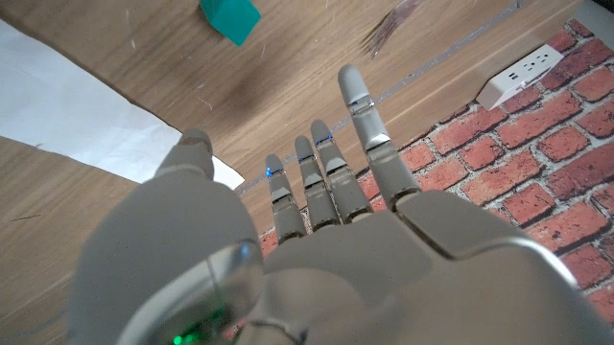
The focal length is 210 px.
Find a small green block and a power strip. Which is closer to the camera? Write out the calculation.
Small green block: at (230, 17), depth ≈ 14.3 cm
Power strip: at (523, 71), depth ≈ 47.2 cm
Comparison: 14.3 < 47.2
Closer: small green block
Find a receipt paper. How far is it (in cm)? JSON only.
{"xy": [78, 105], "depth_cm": 16.1}
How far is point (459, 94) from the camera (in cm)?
48.6
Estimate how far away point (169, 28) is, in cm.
15.1
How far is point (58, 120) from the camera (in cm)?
16.4
